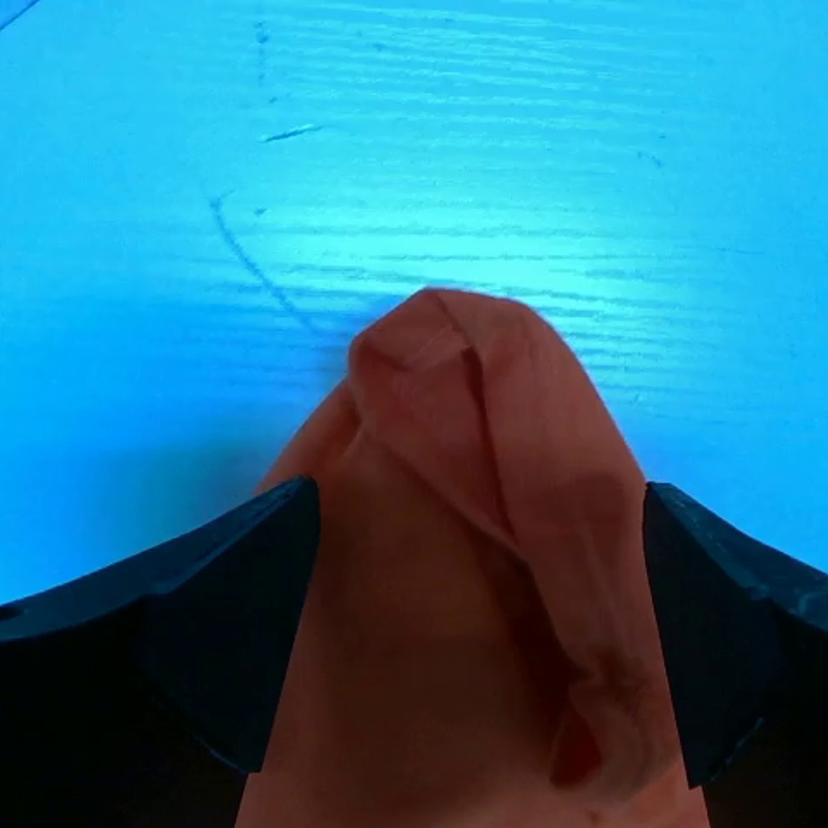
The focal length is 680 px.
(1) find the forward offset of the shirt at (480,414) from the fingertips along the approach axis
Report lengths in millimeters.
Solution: 20 millimeters
